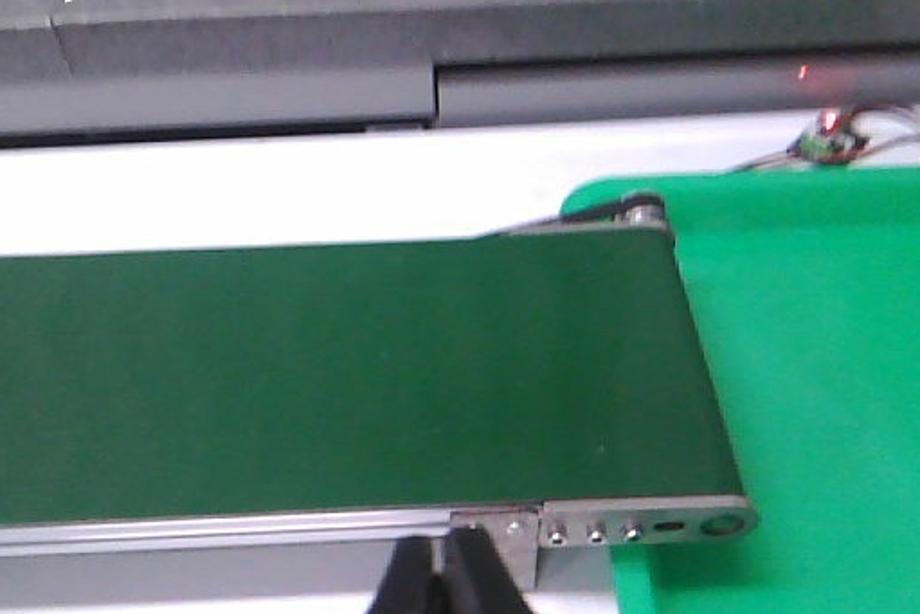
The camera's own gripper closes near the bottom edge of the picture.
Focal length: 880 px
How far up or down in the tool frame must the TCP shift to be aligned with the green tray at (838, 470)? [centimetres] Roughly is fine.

Shift 12 centimetres down.

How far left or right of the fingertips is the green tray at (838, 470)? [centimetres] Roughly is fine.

From here, 18 centimetres to the right.

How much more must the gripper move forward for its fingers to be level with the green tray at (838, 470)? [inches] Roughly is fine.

11 inches or so.

